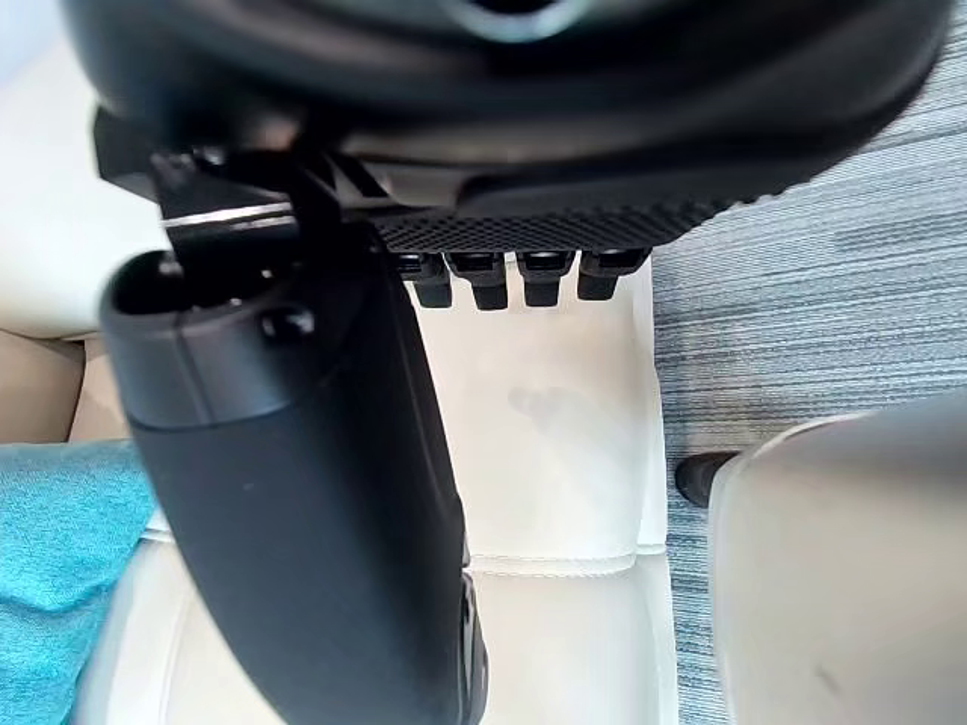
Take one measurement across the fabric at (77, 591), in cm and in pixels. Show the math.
Physical size ≈ 17.7 cm
Edge pixels: (77, 444), (77, 681)
Size in the image = 681 − 444 = 237 px
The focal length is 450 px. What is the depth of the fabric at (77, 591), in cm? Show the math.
Depth = focal length × physical size / size in the image = 450 × 17.7 / 237 = 33.6 cm
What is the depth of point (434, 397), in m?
0.078
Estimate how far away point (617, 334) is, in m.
0.336
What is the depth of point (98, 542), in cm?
32.4
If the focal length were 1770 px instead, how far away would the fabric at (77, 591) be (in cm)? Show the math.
Depth = focal length × physical size / size in the image = 1770 × 17.7 / 237 = 132.2 cm
